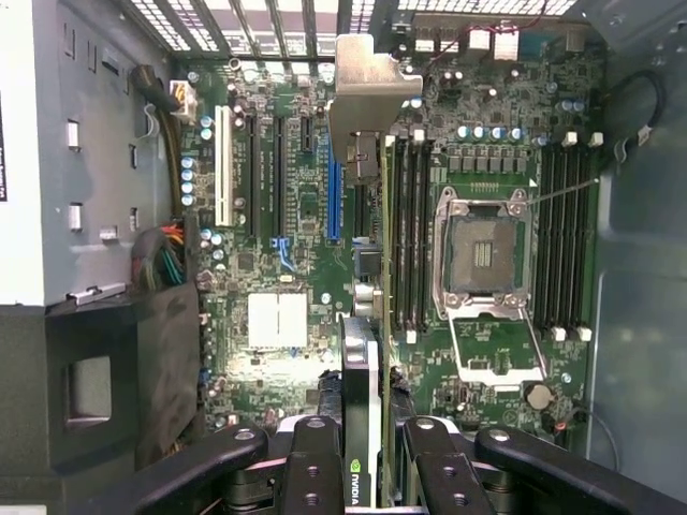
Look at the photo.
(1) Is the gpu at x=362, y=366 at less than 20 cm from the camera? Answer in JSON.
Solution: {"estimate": true}
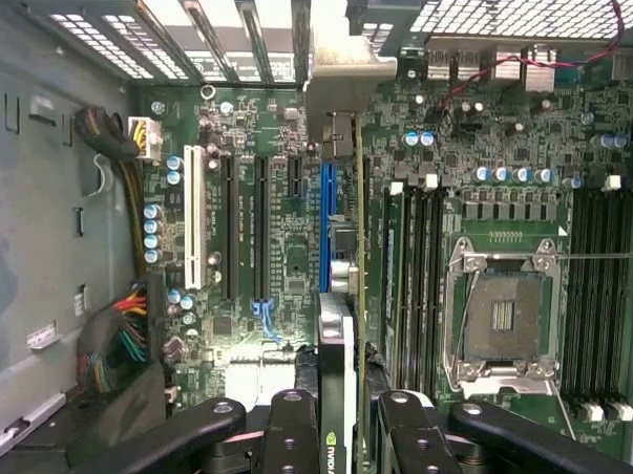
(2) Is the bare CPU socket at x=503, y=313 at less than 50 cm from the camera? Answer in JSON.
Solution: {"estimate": true}
